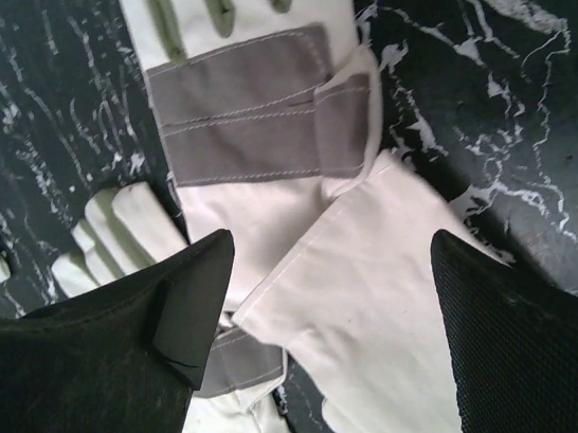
<question>How far left/right must the TCP travel to sit in line with the patched glove @ <244, 105>?
[A] right by 4.9 cm
[B] left by 4.9 cm</question>
<answer>B</answer>
<question>The patched glove @ <244, 105> — how far ahead of the fingertips along the approach axis?
[A] 5.7 cm
[B] 9.5 cm</question>
<answer>B</answer>
